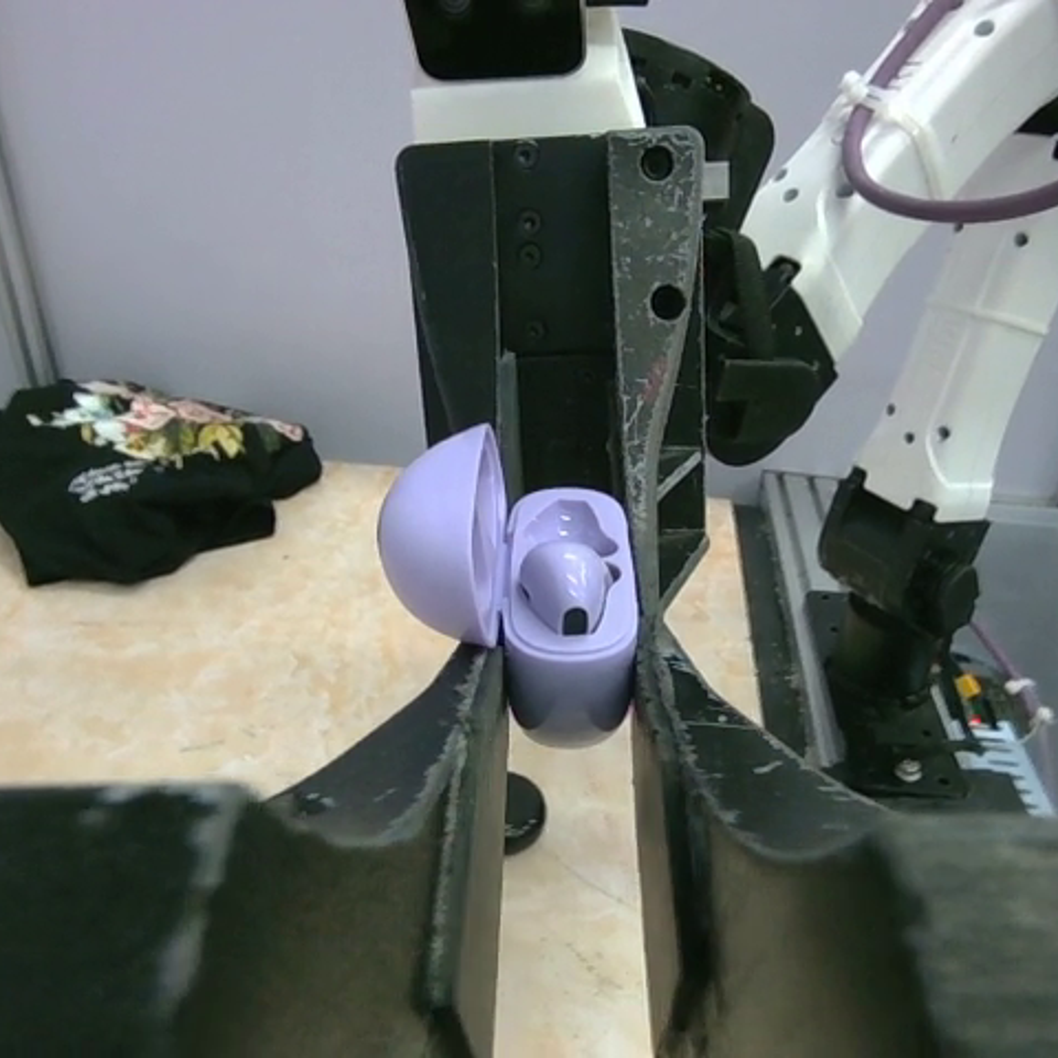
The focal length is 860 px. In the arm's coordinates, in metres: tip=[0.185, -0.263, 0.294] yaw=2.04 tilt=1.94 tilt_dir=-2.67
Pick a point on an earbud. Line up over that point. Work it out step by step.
Earbud: at (565, 578)
Going straight down, the gripper lands: below the image
Gap right in the image ≈ -0.001 m
Gap up in the image ≈ -0.014 m, after correcting for the viewing angle (in raw pixels, the point is above the landing spot)
Image right, in the arm's axes = (cos(yaw), sin(yaw)) = (cos(2.04), sin(2.04)) = (-0.452, 0.892)
Image up, in the arm's axes = (-sin(yaw), cos(yaw)) = (-0.892, -0.452)
Move = gap right × image right + gap up × image up = -0.001 × (-0.452, 0.892) + (-0.014) × (-0.892, -0.452) = (0.013, 0.005) m
Goal = tip + move = (0.185, -0.263) + (0.013, 0.005) = (0.198, -0.258) m
Distance to move = √(0.013² + 0.005²) = 0.014 m
Already lined up (within 0.02 m)? 0.014 < 0.02, so yes
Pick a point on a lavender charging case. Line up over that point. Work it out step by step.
Lavender charging case: at (452, 541)
Going straight down, the gripper lands: below the image
Gap right in the image ≈ -0.017 m
Gap up in the image ≈ -0.017 m, after correcting for the viewing angle (in raw pixels, the point is above the landing spot)
Image right, in the arm's axes = (cos(yaw), sin(yaw)) = (cos(2.04), sin(2.04)) = (-0.452, 0.892)
Image up, in the arm's axes = (-sin(yaw), cos(yaw)) = (-0.892, -0.452)
Move = gap right × image right + gap up × image up = -0.017 × (-0.452, 0.892) + (-0.017) × (-0.892, -0.452) = (0.023, -0.007) m
Goal = tip + move = (0.185, -0.263) + (0.023, -0.007) = (0.208, -0.270) m
Distance to move = √(0.023² + (-0.007)²) = 0.024 m
Already lined up (within 0.02 m)? 0.024 ≥ 0.02, so no
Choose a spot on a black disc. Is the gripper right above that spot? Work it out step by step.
Black disc: at (525, 814)
Going straight down, the gripper lands: below the image
Gap right in the image ≈ -0.028 m
Gap up in the image ≈ 0.201 m
Image right, in the arm's axes = (cos(yaw), sin(yaw)) = (cos(2.04), sin(2.04)) = (-0.452, 0.892)
Image up, in the arm's axes = (-sin(yaw), cos(yaw)) = (-0.892, -0.452)
Move = gap right × image right + gap up × image up = -0.028 × (-0.452, 0.892) + 0.201 × (-0.892, -0.452) = (-0.167, -0.116) m
Goal = tip + move = (0.185, -0.263) + (-0.167, -0.116) = (0.018, -0.379) m
Distance to move = √((-0.167)² + (-0.116)²) = 0.203 m
Lined up (within 0.02 m)? 0.203 ≥ 0.02, so no
